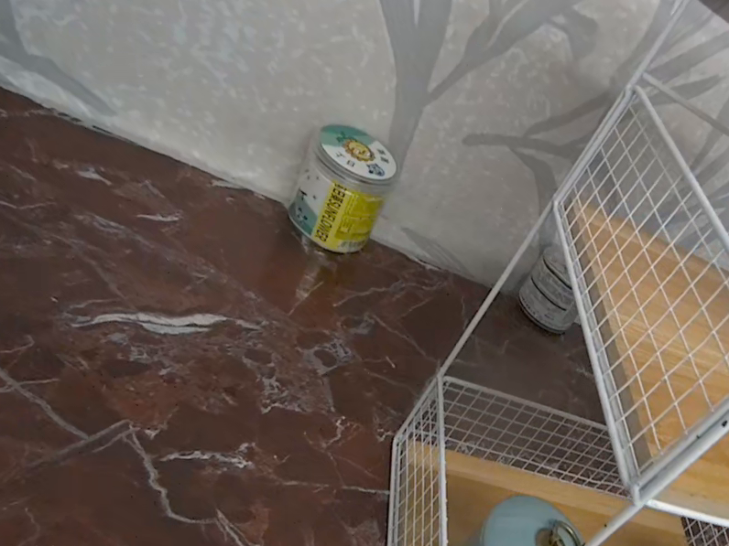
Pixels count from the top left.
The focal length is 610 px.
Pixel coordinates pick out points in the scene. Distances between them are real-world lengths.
Prompt: Give an estimate of the distance between point (235, 466) and point (510, 524). Roughly is fine.
Response: ~19 centimetres

Prompt: Under 100 centimetres from the camera, point (391, 272)? True or false?
Response: true

Prompt: Which of point (510, 524) or point (404, 538) is the shorter distance from the camera?
Response: point (510, 524)

Prompt: From where this photo was taken, how far away is point (558, 527)? Roughly is fine.
Response: ~35 centimetres

Prompt: Tell me the distance from the viewpoint to point (337, 539). Roughly is fine.
Response: ~42 centimetres

Prompt: camera to point (180, 208) distance pls
Roughly is fine.
Response: ~60 centimetres

Prompt: distance camera point (235, 466)
Roughly is fine.
Response: ~44 centimetres

